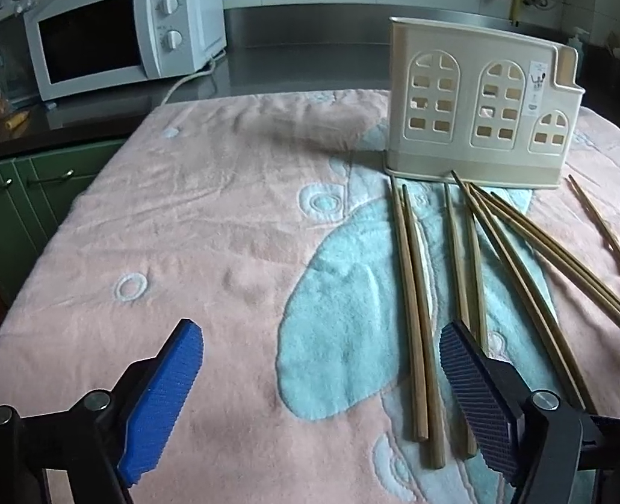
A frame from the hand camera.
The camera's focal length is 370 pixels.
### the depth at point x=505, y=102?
27.0 cm.

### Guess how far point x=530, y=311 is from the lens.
21.1 cm.

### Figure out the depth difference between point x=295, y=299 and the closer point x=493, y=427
16.3 cm.

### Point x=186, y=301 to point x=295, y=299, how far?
7.1 cm.

